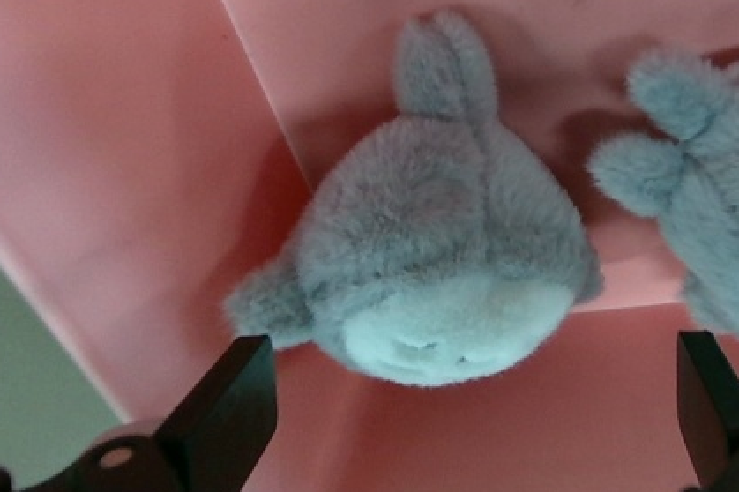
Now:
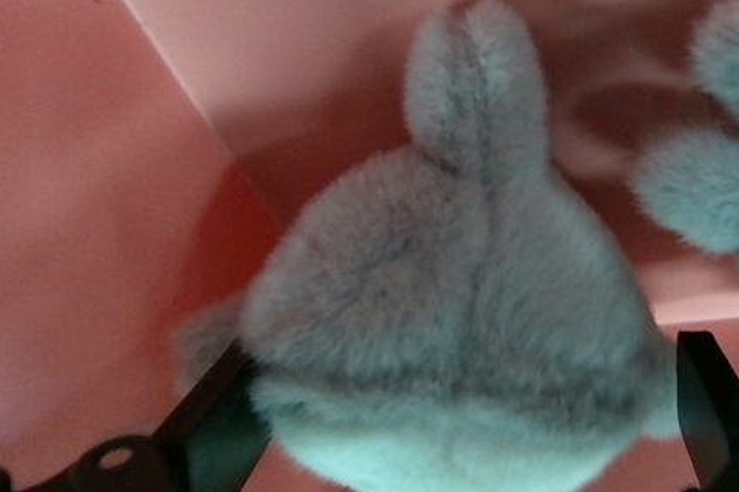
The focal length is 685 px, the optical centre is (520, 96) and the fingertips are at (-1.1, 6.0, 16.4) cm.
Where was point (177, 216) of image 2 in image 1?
[252, 194]
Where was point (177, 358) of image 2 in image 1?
[232, 318]
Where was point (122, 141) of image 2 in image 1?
[225, 135]
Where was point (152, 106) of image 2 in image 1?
[245, 111]
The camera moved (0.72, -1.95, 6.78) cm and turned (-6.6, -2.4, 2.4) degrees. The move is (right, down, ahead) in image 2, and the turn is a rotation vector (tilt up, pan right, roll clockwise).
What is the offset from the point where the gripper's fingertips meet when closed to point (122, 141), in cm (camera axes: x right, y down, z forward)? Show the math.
Same point in image 1: (225, 135)
Lens distortion: small
Corrected for the turn = (225, 135) rotated by (6.6, 2.4, -2.4) degrees = (259, 68)
Shift in x = 259 − 122 = 137 px
Pixels from centre = 259 − 520 = -261 px
Depth = (focal length × move right − pixels from centre × move ahead) ÷ shift = (685 × 0.72 − (-261) × 6.78) ÷ 137 = (493.2 − (-1769.58)) ÷ 137 = 2262.78 ÷ 137 = 16.5 cm
Right of the camera = (x − centre x) × depth ÷ focal length = (122 − 520) × 16.5 ÷ 685 = -9.6 cm
Down from the camera = (y − centre y) × depth ÷ focal length = (141 − 96) × 16.5 ÷ 685 = 1.1 cm
From the fingertips = (right, down, depth) − fingertips = (-9.6, 1.1, 16.5) − (-1.1, 6.0, 16.4) = (-8.5, -4.9, 0.1) cm
Would the fingertips close on that exact spot? no
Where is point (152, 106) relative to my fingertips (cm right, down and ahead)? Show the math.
Same point in image 1: (245, 111)
Lens distortion: small
Corrected for the turn = (245, 111) rotated by (6.6, 2.4, -2.4) degrees = (276, 43)
Shift in x = 276 − 152 = 124 px
Pixels from centre = 276 − 520 = -244 px
Depth = (focal length × move right − pixels from centre × move ahead) ÷ shift = (685 × 0.72 − (-244) × 6.78) ÷ 124 = (493.2 − (-1654.32)) ÷ 124 = 2147.52 ÷ 124 = 17.3 cm
Right of the camera = (x − centre x) × depth ÷ focal length = (152 − 520) × 17.3 ÷ 685 = -9.3 cm
Down from the camera = (y − centre y) × depth ÷ focal length = (106 − 96) × 17.3 ÷ 685 = 0.3 cm
From the fingertips = (right, down, depth) − fingertips = (-9.3, 0.3, 17.3) − (-1.1, 6.0, 16.4) = (-8.2, -5.7, 0.9) cm
Would the fingertips close on that exact spot? no
